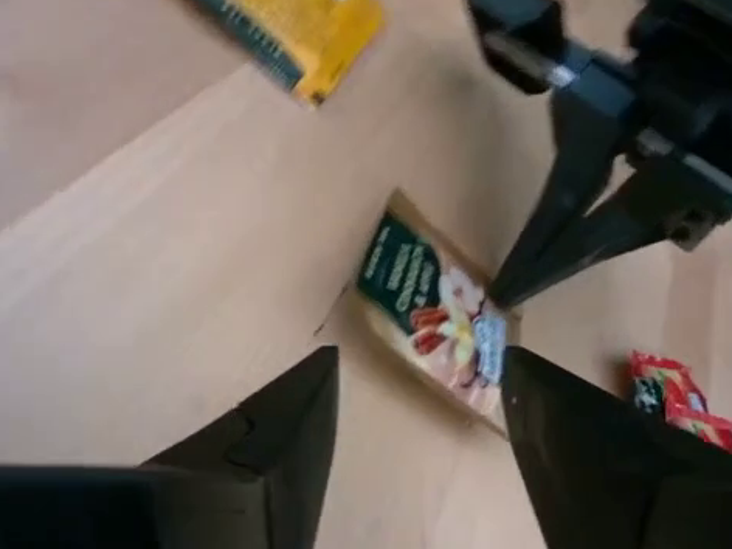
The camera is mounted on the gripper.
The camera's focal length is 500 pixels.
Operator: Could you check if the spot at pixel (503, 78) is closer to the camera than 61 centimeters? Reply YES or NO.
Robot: YES.
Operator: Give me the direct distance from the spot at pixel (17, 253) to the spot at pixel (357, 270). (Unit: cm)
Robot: Roughly 9.4 centimeters.
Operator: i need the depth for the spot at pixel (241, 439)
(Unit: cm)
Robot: Roughly 6.2 centimeters.
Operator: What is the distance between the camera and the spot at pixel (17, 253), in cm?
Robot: Roughly 11.1 centimeters.
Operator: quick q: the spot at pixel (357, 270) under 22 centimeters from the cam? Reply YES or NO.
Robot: YES.
